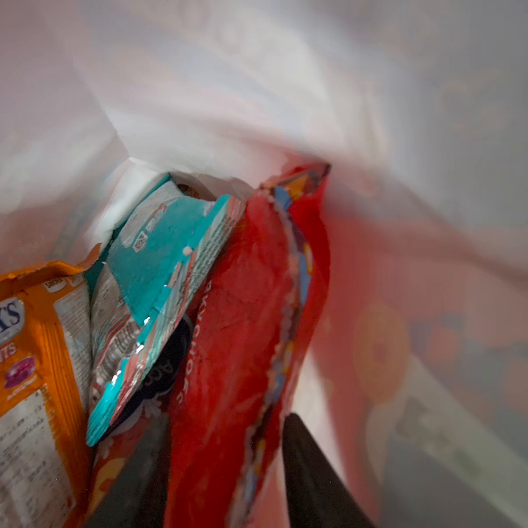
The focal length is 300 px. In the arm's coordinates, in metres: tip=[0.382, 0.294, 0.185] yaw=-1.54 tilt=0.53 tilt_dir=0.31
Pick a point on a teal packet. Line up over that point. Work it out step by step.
Teal packet: pixel (157, 265)
Spot straight below the gripper: (226, 421)
Offset right in the image ≈ -0.042 m
Offset up in the image ≈ 0.050 m
Image right, in the arm's axes = (cos(yaw), sin(yaw)) = (cos(-1.54), sin(-1.54)) = (0.031, -1.000)
Image up, in the arm's axes = (-sin(yaw), cos(yaw)) = (1.000, 0.031)
Move = offset right × image right + offset up × image up = -0.042 × (0.031, -1.000) + 0.050 × (1.000, 0.031) = (0.049, 0.044) m
New position = tip + move = (0.382, 0.294) + (0.049, 0.044) = (0.431, 0.338) m
Length of the move = √(0.049² + 0.044²) = 0.066 m
Lined up already (within 0.02 m)? 0.066 ≥ 0.02, so no
